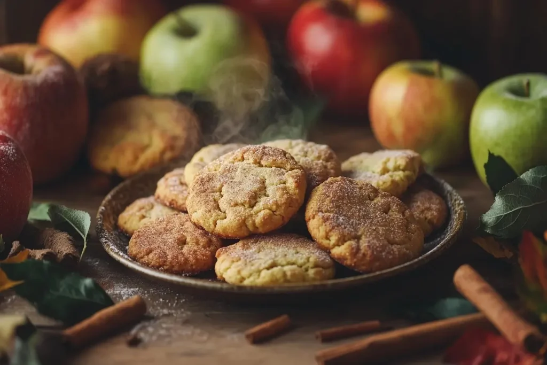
- Give me the depth of the cinnamon stick located at (106, 321). Use a full sentence.
- As far as I can tell, the cinnamon stick located at (106, 321) is 49.1 cm from the camera.
- Quick one: depth of the apple located at (204, 52)? Use a full sentence.
- In camera coordinates, the apple located at (204, 52) has a depth of 75.7 cm.
- Find the distance between the yellow-red apple located at (423, 110) and the camera. Use a full sentence.
- The depth at the yellow-red apple located at (423, 110) is 70.9 cm.
- What's the depth of the cookie located at (247, 192) in this frame? Use a full sentence.
- The range from the camera to the cookie located at (247, 192) is 53.0 cm.
- What's the range from the camera to the spot at (225, 79)? Use a full sentence.
- The spot at (225, 79) appears at a camera distance of 75.8 cm.
- Quick one: depth of the spot at (538, 197)? Use a full sentence.
- In camera coordinates, the spot at (538, 197) has a depth of 54.4 cm.
- Depth to the spot at (60, 76), please. Use a full sentence.
- The distance between the lens and the spot at (60, 76) is 65.9 cm.
